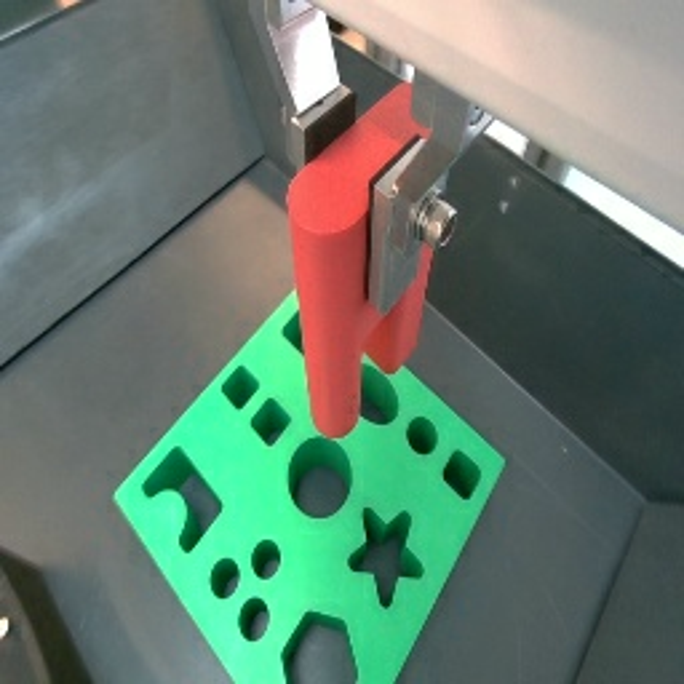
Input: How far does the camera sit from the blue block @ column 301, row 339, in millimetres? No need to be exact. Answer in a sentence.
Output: I don't see the blue block anywhere in the frame.
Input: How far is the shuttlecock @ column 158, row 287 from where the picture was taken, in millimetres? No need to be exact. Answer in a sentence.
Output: I don't see the shuttlecock anywhere in the frame.
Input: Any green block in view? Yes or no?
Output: yes
